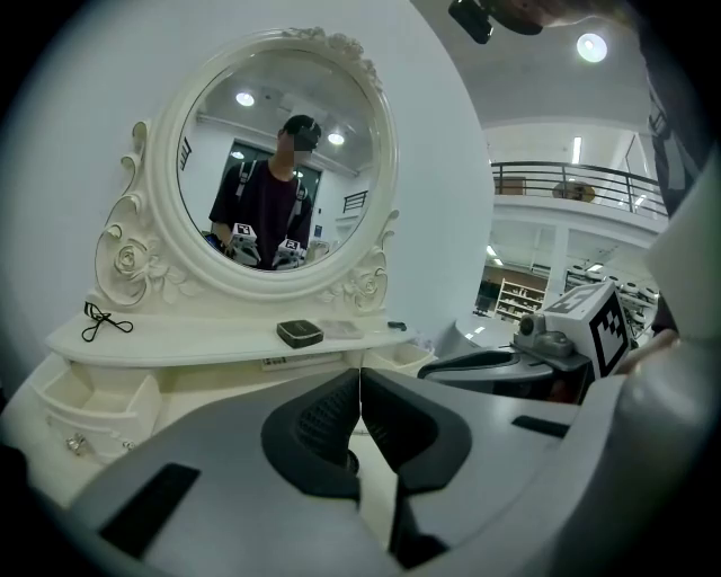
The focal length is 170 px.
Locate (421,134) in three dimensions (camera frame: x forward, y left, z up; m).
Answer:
(0.486, -0.232, 0.564)

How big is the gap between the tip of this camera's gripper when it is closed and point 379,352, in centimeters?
31.9

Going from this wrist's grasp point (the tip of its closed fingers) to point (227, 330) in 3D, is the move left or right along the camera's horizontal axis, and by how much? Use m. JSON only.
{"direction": "left", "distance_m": 0.238}

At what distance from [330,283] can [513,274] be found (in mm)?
5089

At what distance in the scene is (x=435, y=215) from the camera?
66.4cm

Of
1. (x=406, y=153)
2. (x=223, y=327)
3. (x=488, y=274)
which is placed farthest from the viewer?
(x=488, y=274)

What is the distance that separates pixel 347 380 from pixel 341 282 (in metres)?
0.340

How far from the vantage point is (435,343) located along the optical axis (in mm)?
1013

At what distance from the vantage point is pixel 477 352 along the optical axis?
15.0cm

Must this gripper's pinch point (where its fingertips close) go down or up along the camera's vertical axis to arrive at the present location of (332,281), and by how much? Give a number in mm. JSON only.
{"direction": "up", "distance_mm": 67}

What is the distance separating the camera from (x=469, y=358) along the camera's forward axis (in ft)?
0.474

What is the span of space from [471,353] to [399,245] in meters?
0.464

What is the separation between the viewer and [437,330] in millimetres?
981

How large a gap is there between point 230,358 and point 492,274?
5271mm

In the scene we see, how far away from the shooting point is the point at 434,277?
0.785 metres

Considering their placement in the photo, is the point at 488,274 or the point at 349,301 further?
the point at 488,274

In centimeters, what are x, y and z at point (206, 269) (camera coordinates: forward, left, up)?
(23.1, 25.6, 2.9)

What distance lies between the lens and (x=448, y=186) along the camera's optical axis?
68.9 cm

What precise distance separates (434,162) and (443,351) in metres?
1.181

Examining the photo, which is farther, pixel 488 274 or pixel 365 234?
pixel 488 274

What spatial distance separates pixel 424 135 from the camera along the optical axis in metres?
0.496

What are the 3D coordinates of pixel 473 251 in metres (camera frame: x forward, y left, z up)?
(1.125, -0.855, 0.264)

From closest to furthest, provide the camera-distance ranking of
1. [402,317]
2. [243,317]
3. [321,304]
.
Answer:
1. [243,317]
2. [321,304]
3. [402,317]

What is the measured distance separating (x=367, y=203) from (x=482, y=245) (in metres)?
1.348

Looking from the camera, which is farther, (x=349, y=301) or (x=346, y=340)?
(x=349, y=301)

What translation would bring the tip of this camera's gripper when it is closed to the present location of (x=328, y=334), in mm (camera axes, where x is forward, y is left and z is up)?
(214, 68, -38)

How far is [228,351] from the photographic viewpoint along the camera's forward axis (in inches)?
7.98
